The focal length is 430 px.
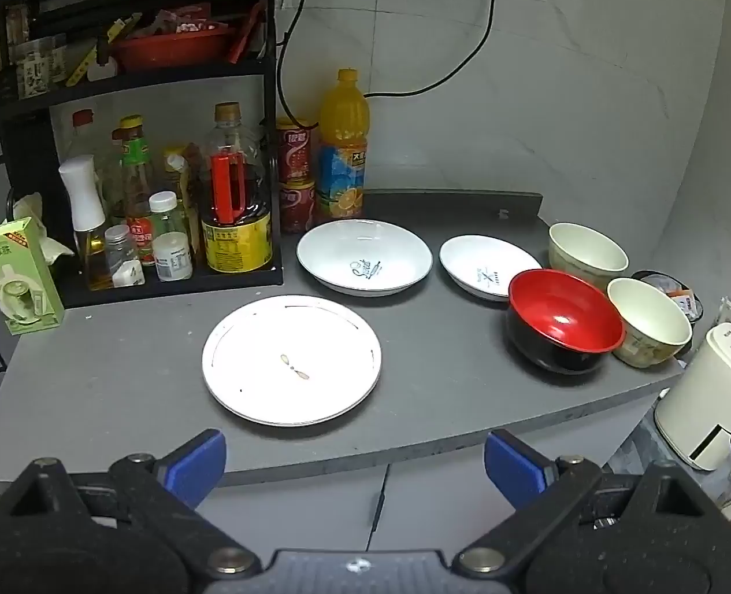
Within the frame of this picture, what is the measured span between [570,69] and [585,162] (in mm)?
229

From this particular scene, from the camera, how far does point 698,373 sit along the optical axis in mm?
645

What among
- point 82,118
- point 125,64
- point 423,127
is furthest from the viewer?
point 423,127

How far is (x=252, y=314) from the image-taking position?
1.727 ft

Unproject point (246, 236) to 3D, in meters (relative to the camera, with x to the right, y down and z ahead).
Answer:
(-0.160, -0.083, 0.564)

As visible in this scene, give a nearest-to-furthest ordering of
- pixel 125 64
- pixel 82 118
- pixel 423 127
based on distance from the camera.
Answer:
1. pixel 125 64
2. pixel 82 118
3. pixel 423 127

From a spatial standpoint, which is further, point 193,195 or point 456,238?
point 456,238

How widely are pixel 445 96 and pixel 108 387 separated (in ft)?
2.317

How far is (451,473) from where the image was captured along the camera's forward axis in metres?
0.472

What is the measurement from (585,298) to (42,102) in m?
0.775

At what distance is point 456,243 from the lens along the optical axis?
27.51 inches

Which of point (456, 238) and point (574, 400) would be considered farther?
point (456, 238)

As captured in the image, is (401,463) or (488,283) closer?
(401,463)

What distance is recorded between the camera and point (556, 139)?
810mm

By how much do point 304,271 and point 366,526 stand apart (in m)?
0.387

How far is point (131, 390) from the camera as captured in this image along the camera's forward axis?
1.458 ft

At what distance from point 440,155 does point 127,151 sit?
549 millimetres

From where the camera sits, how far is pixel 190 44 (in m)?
0.434

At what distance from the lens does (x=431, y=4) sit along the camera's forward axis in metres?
0.599

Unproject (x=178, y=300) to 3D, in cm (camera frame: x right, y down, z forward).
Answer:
(-26.8, 0.1, 58.0)

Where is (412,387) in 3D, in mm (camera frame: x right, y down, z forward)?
(55, 103, 485)

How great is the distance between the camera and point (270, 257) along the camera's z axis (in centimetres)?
61.6

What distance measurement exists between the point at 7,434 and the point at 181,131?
0.524m
